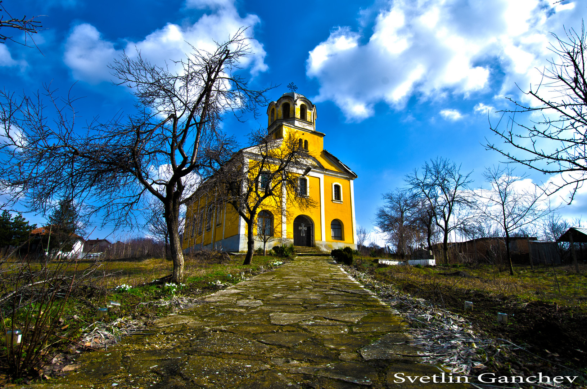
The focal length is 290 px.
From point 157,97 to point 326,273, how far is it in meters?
6.67

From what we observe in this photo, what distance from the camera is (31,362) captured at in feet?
7.45

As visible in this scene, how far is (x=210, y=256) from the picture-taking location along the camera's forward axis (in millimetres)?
14297

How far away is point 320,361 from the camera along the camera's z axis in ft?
8.30

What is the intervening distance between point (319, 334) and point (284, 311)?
3.58ft

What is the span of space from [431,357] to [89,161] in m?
6.32

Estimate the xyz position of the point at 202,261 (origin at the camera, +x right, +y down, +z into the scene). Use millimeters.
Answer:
(-4077, 2977, 12953)

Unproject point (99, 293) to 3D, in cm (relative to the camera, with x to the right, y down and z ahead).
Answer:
(-303, 155, 454)

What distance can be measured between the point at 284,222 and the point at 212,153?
13.8m

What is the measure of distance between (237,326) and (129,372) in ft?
4.46

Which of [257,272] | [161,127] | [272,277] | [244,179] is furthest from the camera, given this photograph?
[244,179]

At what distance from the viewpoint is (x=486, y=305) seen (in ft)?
14.5

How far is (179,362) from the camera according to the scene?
8.23 ft

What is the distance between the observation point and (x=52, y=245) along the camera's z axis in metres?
7.26

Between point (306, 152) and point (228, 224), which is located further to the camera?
point (228, 224)

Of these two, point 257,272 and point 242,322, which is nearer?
point 242,322

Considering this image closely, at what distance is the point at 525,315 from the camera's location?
3.71 m

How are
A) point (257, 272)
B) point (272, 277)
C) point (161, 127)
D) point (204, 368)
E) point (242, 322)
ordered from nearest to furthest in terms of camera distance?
point (204, 368)
point (242, 322)
point (161, 127)
point (272, 277)
point (257, 272)

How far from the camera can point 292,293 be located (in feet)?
18.3

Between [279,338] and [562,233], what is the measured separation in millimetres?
17474

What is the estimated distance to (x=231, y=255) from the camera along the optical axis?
1673 cm

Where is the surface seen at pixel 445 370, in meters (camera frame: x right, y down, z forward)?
(1.22, 1.41, 2.33)

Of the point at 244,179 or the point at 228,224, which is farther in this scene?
the point at 228,224
